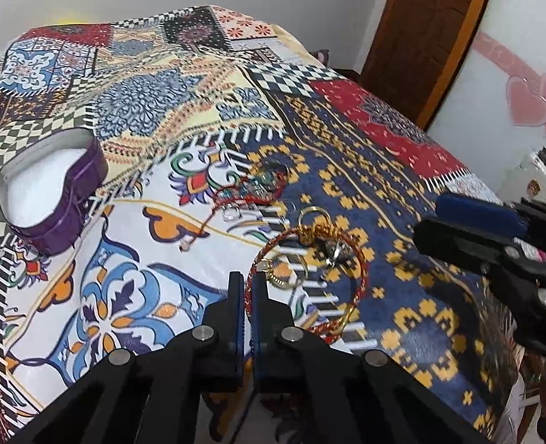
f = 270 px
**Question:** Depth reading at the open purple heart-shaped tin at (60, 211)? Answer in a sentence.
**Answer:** The camera is separated from the open purple heart-shaped tin at (60, 211) by 13.2 centimeters.

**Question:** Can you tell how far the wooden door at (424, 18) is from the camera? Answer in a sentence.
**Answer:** Looking through the camera, the wooden door at (424, 18) is about 119.9 centimeters away.

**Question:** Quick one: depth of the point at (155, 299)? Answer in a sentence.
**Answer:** Judging by eye, the point at (155, 299) is 11.1 centimeters from the camera.

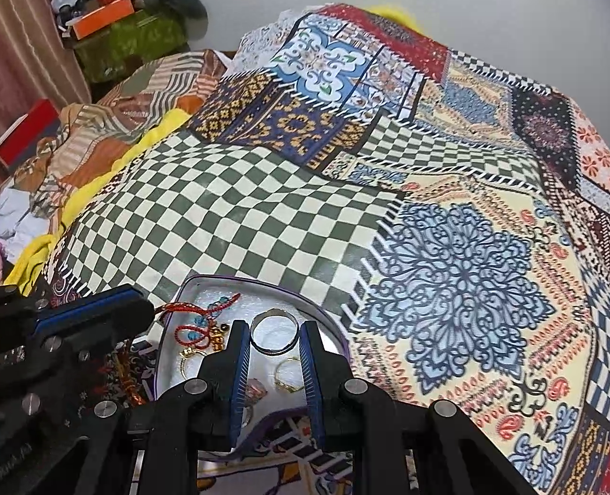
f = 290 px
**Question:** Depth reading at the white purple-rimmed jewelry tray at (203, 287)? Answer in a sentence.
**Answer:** The camera is separated from the white purple-rimmed jewelry tray at (203, 287) by 15.7 centimeters.

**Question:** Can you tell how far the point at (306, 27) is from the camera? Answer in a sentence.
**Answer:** Looking through the camera, the point at (306, 27) is about 35.6 centimeters away.

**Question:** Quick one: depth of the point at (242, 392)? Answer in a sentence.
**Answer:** Judging by eye, the point at (242, 392) is 8.2 centimeters from the camera.

